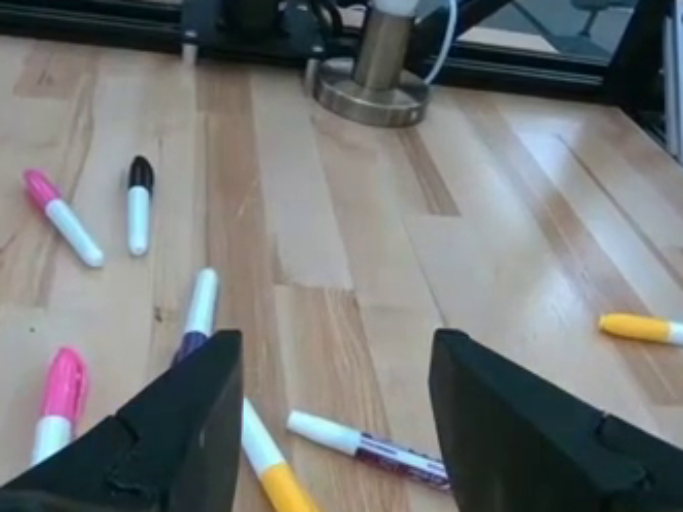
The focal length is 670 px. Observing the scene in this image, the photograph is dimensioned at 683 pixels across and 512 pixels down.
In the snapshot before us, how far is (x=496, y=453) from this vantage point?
0.084 meters

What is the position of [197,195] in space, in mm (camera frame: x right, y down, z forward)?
(-88, -37, 400)

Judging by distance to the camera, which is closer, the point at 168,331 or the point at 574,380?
the point at 168,331

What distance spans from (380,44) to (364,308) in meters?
0.260

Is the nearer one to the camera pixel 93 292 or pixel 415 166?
pixel 93 292

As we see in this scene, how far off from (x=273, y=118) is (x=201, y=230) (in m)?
0.157

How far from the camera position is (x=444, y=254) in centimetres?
40.7

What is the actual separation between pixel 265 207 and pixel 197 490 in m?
0.340

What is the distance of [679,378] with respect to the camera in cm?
36.1

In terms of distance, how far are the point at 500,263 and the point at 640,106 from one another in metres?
0.346

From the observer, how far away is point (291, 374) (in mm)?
304

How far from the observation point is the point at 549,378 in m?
0.340

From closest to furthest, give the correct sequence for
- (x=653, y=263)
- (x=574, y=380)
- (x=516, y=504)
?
(x=516, y=504)
(x=574, y=380)
(x=653, y=263)

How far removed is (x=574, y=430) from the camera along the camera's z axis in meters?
0.074

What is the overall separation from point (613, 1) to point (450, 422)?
3316mm

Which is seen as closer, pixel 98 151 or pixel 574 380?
pixel 574 380

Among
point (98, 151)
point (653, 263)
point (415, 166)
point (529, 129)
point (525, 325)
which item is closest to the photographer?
point (525, 325)

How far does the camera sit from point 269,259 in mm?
367

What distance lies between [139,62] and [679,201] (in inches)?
17.26

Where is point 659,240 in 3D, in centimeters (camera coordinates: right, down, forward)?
(21.5, -1.1, 47.6)

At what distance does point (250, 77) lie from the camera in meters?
0.552

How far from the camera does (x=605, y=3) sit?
10.029 feet

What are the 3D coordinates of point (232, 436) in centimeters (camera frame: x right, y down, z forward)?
(-1.5, 2.4, 8.9)
